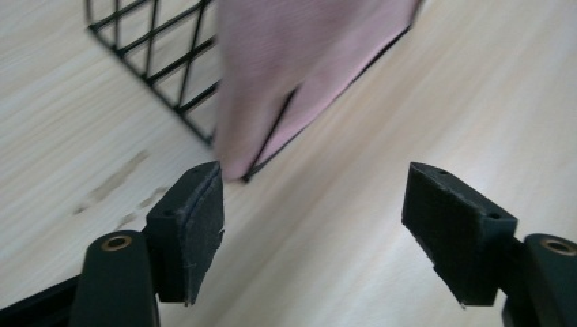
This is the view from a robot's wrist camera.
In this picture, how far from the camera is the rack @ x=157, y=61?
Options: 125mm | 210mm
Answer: 210mm
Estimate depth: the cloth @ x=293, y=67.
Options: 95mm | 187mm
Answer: 95mm
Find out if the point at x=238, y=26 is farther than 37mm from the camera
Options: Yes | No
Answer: Yes
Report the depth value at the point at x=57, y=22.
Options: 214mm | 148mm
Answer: 214mm
